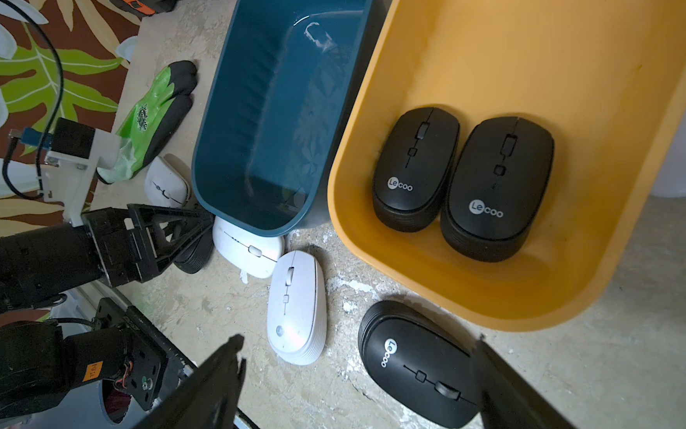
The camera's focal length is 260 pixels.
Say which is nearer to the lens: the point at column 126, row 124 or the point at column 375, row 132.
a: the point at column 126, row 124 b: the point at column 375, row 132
b

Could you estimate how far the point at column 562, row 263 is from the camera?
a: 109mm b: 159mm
b

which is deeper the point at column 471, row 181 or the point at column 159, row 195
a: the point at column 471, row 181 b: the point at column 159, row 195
b

